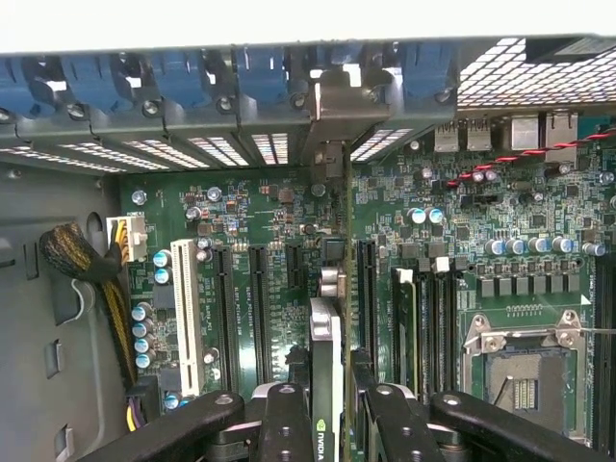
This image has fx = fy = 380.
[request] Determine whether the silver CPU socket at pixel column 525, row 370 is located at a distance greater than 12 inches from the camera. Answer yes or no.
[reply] No.
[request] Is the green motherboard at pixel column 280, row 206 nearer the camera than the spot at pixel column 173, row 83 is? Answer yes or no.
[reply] No.
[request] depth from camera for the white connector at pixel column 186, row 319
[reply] Depth: 8.1 inches.
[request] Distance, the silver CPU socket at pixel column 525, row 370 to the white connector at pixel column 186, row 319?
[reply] Best guess: 8.0 inches.
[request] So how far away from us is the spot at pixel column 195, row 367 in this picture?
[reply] The camera is 8.2 inches from the spot at pixel column 195, row 367.
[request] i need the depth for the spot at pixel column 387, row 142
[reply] Estimated at 5.9 inches.
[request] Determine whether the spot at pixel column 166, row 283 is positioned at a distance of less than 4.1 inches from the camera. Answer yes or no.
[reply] No.
